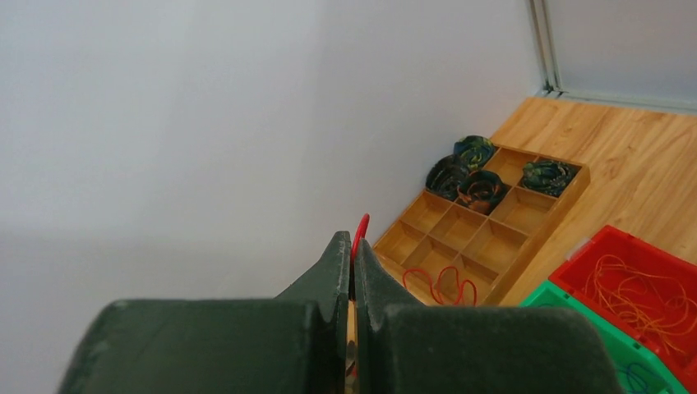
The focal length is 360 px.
depth separation the surface at <524, 270> to the surface at <424, 239> (inches): 4.0
depth separation the surface at <44, 89> to the surface at <33, 378> (inches): 3.6
depth separation the surface at <96, 48> to the surface at <477, 43> (inches): 12.6
the surface at <628, 31> camera distance (inches): 27.0
point-to-point distance the surface at <424, 239>–the surface at <33, 378> (inches): 25.5
